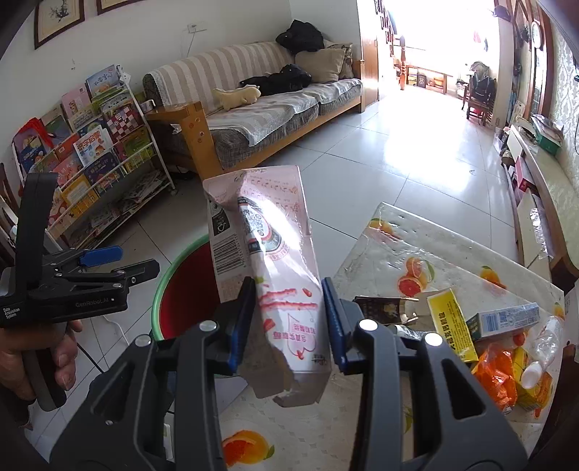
1. Is the crushed pink carton @ <275, 261> less than 7.2 cm away from where the picture was taken? Answer yes or no.
no
2. I'd like to know which is nearer the camera: point <446, 82> or the yellow packet @ <449, 326>.
the yellow packet @ <449, 326>
3. Depth-wise, which is further back, the bin @ <180, 275> or point <221, 72>?
point <221, 72>
4. Okay, the fruit-print cloth @ <416, 253> versus point <371, 401>: which one's closer to the camera?
point <371, 401>
5. How far do you reckon the crushed pink carton @ <275, 261> is from point <288, 184>?
approx. 5.3 cm
